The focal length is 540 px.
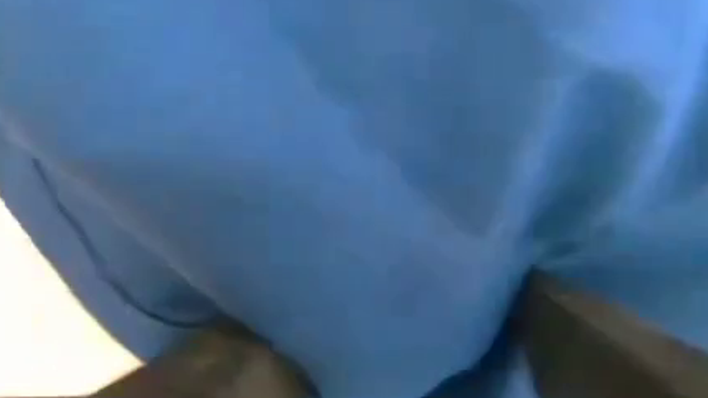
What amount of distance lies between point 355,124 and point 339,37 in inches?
0.56

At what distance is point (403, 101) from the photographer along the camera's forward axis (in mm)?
90

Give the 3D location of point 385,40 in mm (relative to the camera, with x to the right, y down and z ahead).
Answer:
(5, -26, 88)

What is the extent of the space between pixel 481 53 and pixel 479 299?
0.044 meters

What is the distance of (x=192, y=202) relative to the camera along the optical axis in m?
0.085

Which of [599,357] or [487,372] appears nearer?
[599,357]

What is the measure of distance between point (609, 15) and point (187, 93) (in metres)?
0.070

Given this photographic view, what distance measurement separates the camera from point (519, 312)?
10.3 centimetres

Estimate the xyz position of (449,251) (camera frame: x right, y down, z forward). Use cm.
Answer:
(1.7, 0.9, 9.4)

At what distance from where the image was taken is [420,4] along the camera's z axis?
0.087 m

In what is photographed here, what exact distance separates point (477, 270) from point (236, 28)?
0.189 ft

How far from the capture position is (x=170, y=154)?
0.083 m

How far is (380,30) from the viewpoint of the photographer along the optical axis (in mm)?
87

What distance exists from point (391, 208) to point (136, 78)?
4.4 cm

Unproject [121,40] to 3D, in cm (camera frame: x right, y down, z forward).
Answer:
(-3.4, -2.3, 7.9)

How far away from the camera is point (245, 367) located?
71 mm

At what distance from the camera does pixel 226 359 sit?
2.72 inches

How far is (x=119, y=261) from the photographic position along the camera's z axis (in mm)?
95

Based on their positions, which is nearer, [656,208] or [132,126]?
[132,126]
